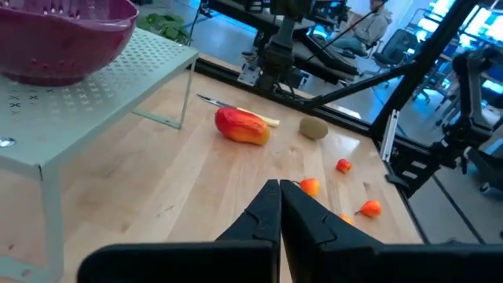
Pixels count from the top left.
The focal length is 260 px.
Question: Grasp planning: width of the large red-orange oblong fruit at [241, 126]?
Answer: 60 millimetres

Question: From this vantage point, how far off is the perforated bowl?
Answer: 165 millimetres

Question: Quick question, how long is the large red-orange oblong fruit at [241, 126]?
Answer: 116 millimetres

